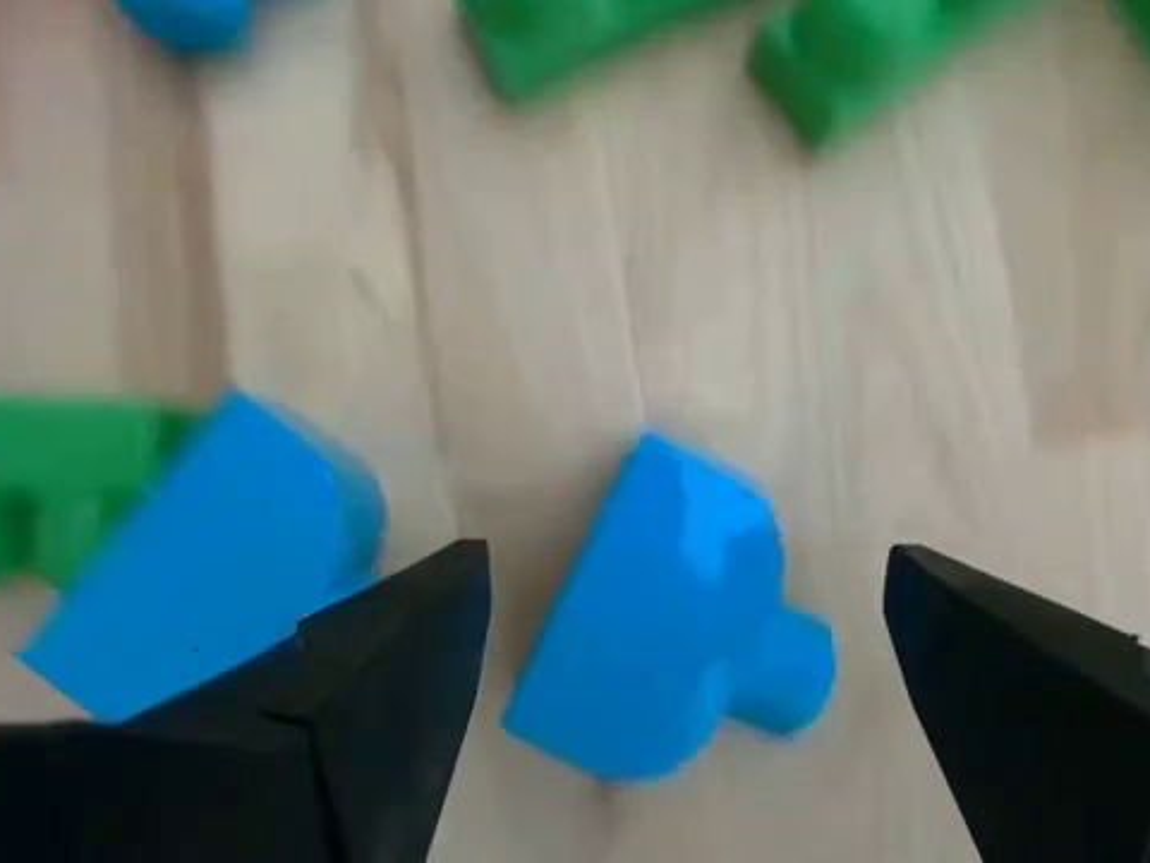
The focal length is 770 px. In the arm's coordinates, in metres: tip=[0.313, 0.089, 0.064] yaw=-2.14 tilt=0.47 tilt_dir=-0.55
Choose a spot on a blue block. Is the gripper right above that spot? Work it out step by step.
Blue block: at (676, 648)
Going straight down, the gripper lands at: (684, 553)
Offset right in the picture ≈ -0.002 m
Offset up in the picture ≈ -0.018 m
Picture right, in the arm's axes = (cos(yaw), sin(yaw)) = (cos(-2.14), sin(-2.14)) = (-0.539, -0.842)
Picture up, in the arm's axes = (-sin(yaw), cos(yaw)) = (0.842, -0.539)
Move = offset right * picture right + offset up * picture up = -0.002 * (-0.539, -0.842) + (-0.018) * (0.842, -0.539) = (-0.014, 0.011) m
Target = tip + move = (0.313, 0.089) + (-0.014, 0.011) = (0.299, 0.100) m
Distance to move = sqrt((-0.014)^2 + 0.011^2) = 0.018 m
Lined up (within 0.02 m)? 0.018 < 0.02, so yes
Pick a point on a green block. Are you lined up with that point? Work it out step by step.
Green block: at (1, 478)
Going straight down, the gripper lands at: (684, 553)
Offset right in the picture ≈ -0.131 m
Offset up in the picture ≈ 0.014 m
Picture right, in the arm's axes = (cos(yaw), sin(yaw)) = (cos(-2.14), sin(-2.14)) = (-0.539, -0.842)
Picture up, in the arm's axes = (-sin(yaw), cos(yaw)) = (0.842, -0.539)
Move = offset right * picture right + offset up * picture up = -0.131 * (-0.539, -0.842) + 0.014 * (0.842, -0.539) = (0.082, 0.103) m
Target = tip + move = (0.313, 0.089) + (0.082, 0.103) = (0.395, 0.192) m
Distance to move = sqrt(0.082^2 + 0.103^2) = 0.132 m
Lined up (within 0.02 m)? 0.132 >= 0.02, so no
